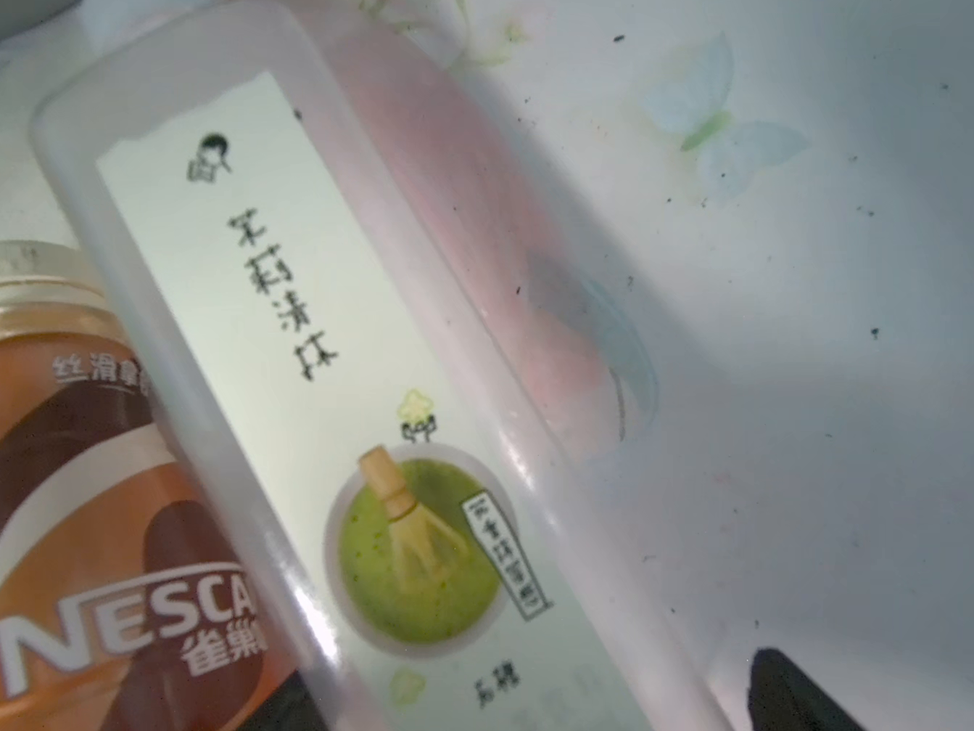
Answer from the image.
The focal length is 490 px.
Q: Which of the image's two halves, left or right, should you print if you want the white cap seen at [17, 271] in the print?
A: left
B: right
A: A
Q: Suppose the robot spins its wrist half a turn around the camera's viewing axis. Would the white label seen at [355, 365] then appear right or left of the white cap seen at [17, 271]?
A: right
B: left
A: B
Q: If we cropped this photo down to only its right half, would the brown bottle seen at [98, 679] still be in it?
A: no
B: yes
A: A
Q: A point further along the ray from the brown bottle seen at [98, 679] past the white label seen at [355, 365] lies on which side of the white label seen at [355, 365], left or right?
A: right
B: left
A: A
